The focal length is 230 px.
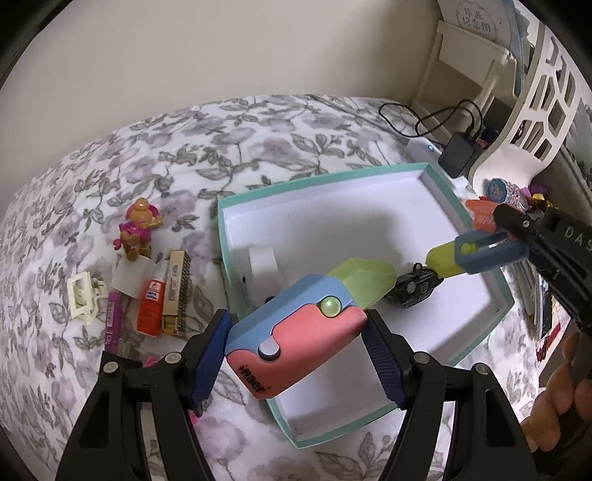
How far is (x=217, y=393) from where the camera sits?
16.1 centimetres

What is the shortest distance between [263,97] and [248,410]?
0.510 meters

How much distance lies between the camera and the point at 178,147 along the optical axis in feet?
0.988

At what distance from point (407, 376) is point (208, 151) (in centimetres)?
34.3

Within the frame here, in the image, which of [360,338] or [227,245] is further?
[227,245]

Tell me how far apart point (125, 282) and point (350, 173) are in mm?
269

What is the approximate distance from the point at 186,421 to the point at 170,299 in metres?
0.155

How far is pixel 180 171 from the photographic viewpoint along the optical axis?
27.3 centimetres

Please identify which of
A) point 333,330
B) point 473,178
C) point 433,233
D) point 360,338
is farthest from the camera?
point 473,178

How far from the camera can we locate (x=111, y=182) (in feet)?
0.867

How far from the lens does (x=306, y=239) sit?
0.233 metres

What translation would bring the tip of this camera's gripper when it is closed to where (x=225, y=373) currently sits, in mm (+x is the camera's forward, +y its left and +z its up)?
(40, 60, -67)

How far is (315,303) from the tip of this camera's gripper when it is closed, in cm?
2.7

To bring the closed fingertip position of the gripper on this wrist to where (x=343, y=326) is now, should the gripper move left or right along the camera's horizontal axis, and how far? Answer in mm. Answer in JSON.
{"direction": "right", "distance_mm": 24}

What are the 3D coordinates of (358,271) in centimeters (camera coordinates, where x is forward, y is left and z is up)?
(12.0, -3.4, -0.9)

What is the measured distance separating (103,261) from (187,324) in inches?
5.85

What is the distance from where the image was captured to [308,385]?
6.63 inches

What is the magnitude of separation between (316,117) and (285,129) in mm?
75

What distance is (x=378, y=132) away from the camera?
0.346 meters

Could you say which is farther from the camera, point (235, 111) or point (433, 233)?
point (235, 111)

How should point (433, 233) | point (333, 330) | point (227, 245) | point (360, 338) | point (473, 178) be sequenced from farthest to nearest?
point (473, 178) → point (433, 233) → point (227, 245) → point (360, 338) → point (333, 330)

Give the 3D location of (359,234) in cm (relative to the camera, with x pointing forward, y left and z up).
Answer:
(23.9, -7.0, 2.1)

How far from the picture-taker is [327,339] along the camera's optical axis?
0.104 meters

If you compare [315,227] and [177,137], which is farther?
[177,137]

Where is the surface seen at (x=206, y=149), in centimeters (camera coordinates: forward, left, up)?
(29.4, 13.2, 15.6)

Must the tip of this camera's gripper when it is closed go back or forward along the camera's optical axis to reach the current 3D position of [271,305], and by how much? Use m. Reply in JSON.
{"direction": "back", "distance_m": 0.021}

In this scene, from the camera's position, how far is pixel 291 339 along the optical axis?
10.1cm
